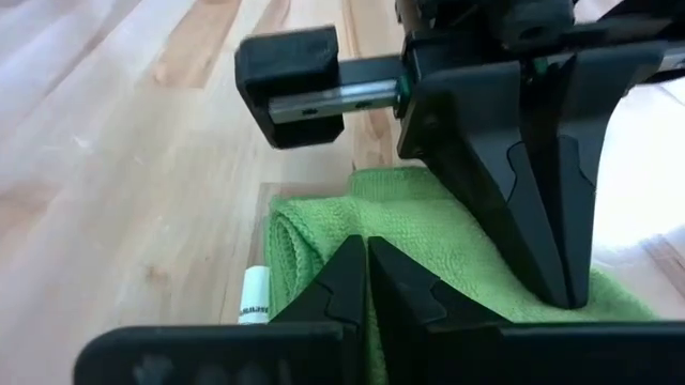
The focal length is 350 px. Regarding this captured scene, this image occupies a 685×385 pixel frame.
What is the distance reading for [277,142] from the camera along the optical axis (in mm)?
130

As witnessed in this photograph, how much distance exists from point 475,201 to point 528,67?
46mm

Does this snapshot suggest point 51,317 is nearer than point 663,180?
Yes

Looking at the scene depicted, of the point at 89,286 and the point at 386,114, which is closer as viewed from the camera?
the point at 89,286

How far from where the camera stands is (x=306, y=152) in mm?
179

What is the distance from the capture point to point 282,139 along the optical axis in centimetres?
12.9

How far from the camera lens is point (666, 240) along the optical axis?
15.1cm

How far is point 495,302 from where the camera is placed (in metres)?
0.109

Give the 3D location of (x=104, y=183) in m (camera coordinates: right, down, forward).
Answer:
(-0.108, -0.004, 0.158)

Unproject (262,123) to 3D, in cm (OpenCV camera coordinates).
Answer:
(-2.6, -2.3, 11.7)

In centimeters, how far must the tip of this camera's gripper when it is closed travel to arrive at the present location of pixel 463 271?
3.2

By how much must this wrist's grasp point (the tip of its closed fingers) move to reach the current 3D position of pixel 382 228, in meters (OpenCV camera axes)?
(0.004, -0.006, 0.012)

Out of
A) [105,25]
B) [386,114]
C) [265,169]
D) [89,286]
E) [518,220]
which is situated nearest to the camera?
[518,220]

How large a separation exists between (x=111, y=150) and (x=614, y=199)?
249 millimetres

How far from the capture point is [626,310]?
0.349ft

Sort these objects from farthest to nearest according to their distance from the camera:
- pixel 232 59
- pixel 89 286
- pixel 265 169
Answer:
pixel 232 59, pixel 265 169, pixel 89 286

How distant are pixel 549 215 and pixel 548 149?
0.021 m

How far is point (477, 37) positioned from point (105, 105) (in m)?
0.200

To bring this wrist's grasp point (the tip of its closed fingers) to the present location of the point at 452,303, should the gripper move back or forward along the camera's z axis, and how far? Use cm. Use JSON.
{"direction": "back", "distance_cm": 4.5}

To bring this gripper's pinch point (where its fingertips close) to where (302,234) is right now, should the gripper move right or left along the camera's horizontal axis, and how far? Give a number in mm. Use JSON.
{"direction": "left", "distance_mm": 23}

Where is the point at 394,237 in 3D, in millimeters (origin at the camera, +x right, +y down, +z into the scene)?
(19, 15, 120)

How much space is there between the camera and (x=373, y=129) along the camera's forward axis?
19.4 centimetres

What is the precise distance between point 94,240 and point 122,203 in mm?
20

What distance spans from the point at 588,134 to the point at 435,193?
5.4 centimetres

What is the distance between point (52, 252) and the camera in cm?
13.2

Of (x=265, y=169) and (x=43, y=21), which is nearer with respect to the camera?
(x=265, y=169)

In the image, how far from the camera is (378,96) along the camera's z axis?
0.375 ft
